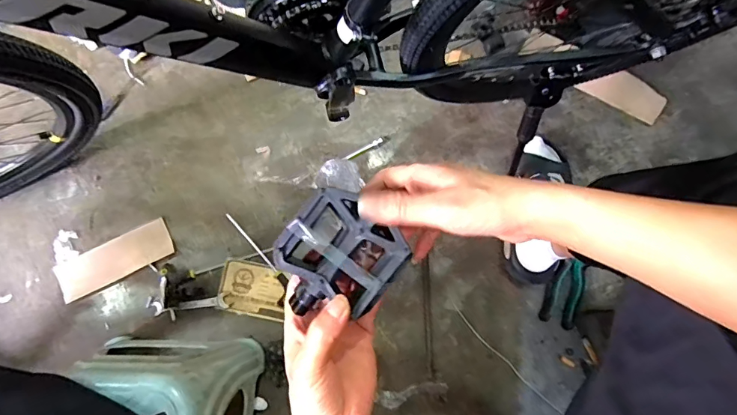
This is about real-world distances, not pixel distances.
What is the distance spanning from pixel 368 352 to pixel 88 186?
705mm

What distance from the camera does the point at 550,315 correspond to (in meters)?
0.789

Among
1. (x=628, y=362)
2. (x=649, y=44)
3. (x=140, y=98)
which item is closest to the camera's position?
(x=628, y=362)

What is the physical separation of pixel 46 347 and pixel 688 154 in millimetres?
1252

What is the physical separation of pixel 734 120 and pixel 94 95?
1170 mm

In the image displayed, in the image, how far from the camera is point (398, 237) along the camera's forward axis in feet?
1.156

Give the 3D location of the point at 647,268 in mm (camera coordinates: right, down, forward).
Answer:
(197, 43, 308)

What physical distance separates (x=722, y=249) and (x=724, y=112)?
2.672 feet

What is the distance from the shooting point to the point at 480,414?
740 mm

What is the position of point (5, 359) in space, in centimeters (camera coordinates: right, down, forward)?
(-62.3, 26.0, 74.7)

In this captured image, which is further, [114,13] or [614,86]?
[614,86]

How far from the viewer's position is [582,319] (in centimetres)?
78.4

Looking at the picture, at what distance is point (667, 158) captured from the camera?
2.846 ft

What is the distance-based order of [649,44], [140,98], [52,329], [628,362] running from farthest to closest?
1. [140,98]
2. [52,329]
3. [649,44]
4. [628,362]

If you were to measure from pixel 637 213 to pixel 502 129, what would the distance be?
0.586 meters

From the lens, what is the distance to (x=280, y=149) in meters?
0.849

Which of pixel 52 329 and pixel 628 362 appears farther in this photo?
pixel 52 329

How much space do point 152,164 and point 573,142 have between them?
0.827m

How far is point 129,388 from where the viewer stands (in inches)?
20.83

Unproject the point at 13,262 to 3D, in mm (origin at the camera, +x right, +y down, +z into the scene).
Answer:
(-640, 99, 783)

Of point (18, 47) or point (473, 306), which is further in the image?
point (473, 306)

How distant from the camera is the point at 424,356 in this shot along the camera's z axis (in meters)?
0.758

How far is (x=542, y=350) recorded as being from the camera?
30.62 inches
